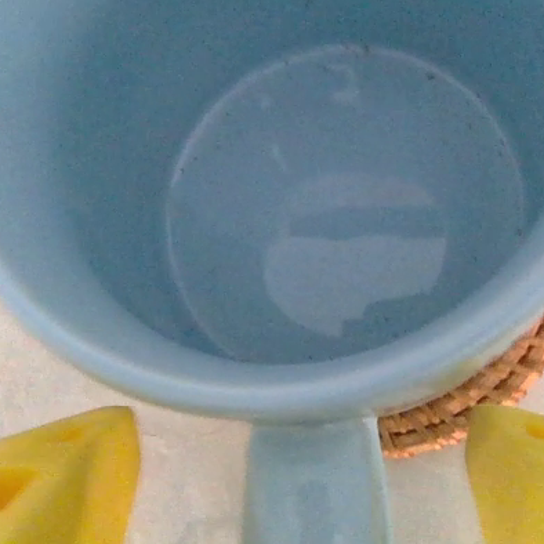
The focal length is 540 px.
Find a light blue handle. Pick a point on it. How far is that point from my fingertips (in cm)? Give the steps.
Where the fingertips would meet: at (301, 436), depth ≈ 9.3 cm
Light blue handle: at (315, 506), depth ≈ 7.8 cm
Forward = object depth - fingertip depth = 7.8 - 9.3 = -1.5 cm
Right of the fingertips ≈ 0.2 cm
Down from the fingertips ≈ 0.5 cm
Total distance = sqrt(forward^2 + right^2 + down^2) = sqrt((-1.5)^2 + 0.2^2 + 0.5^2) = 1.6 cm
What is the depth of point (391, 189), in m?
0.132
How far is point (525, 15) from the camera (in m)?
0.086
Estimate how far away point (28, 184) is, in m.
0.080
